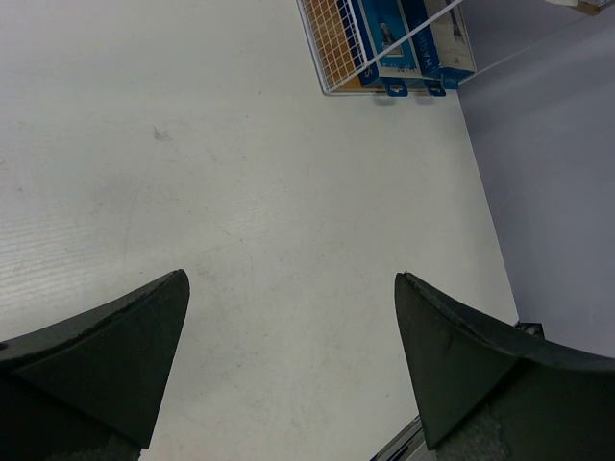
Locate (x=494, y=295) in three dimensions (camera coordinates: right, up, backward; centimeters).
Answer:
(36.8, -11.8, -73.1)

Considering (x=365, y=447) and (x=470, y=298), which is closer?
(x=365, y=447)

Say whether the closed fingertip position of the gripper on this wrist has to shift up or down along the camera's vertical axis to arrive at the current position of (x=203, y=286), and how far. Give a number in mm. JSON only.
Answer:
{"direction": "down", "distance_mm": 35}

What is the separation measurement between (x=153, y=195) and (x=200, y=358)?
165 millimetres

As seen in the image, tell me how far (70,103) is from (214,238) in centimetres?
17.8

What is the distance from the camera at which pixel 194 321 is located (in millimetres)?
370

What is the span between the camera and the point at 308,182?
1.596 feet

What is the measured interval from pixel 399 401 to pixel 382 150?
37.1 centimetres

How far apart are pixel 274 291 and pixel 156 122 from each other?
8.56 inches

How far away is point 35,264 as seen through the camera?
0.299m

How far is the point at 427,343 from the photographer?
11.1 centimetres

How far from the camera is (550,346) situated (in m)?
0.079

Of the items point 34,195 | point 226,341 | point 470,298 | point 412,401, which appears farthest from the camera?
point 470,298

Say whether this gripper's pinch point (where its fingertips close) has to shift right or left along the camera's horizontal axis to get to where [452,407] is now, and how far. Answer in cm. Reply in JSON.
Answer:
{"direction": "right", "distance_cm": 4.1}

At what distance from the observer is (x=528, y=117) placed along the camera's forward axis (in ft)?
2.394

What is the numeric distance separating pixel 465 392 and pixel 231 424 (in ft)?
1.141

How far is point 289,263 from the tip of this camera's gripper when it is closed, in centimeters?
30.0

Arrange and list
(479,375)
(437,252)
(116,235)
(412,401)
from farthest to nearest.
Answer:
1. (437,252)
2. (412,401)
3. (116,235)
4. (479,375)

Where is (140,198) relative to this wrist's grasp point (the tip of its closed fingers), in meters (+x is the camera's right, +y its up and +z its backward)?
(-0.151, 0.052, -0.207)

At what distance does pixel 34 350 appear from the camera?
0.072 metres

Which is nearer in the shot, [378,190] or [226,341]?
[226,341]

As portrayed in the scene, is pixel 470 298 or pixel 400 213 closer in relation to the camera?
pixel 400 213

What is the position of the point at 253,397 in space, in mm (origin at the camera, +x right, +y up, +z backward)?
(-55, -170, -395)

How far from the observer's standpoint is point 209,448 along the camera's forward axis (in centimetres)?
36.0

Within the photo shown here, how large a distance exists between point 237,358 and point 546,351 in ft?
1.166

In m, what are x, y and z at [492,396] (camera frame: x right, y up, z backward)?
(0.036, -0.031, -0.072)

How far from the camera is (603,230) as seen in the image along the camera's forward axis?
2.247 feet
